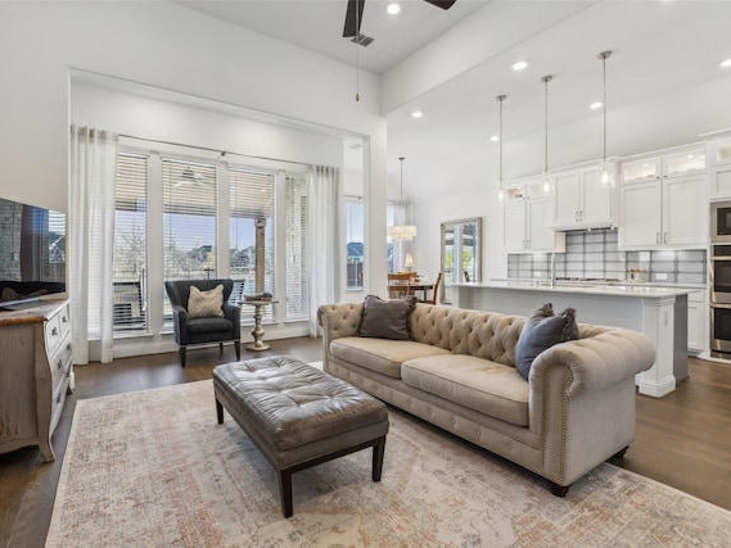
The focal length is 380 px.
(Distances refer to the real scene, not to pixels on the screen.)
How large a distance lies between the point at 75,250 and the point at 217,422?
3060 millimetres

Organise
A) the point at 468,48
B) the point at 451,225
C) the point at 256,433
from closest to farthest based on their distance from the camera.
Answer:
the point at 256,433 < the point at 468,48 < the point at 451,225

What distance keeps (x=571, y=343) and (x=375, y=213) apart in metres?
3.69

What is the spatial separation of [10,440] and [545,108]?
6.60 meters

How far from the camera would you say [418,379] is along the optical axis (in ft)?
8.79

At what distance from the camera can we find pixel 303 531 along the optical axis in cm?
169

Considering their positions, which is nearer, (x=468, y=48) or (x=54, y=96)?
(x=54, y=96)

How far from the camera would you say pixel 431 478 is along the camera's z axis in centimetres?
214

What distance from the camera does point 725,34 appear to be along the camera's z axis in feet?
12.5

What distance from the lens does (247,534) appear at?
1.66 m

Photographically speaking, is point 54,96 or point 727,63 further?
point 727,63

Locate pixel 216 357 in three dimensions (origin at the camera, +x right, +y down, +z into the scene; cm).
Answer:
(-190, 106, 475)

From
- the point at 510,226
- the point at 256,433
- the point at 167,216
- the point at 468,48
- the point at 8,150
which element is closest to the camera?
the point at 256,433

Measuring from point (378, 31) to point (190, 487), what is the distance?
4.67 m

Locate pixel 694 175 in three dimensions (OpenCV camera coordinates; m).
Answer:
(4.18, -1.26, 5.08)

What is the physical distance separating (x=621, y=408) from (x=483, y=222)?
6207mm

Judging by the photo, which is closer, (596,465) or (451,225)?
(596,465)

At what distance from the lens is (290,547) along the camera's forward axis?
1588 mm

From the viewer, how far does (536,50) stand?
391 centimetres

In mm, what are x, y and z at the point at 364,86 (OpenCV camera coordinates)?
(-27, -2570, 5232)

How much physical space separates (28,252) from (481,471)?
137 inches

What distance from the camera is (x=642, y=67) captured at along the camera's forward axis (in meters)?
4.40

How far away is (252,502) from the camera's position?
6.20ft
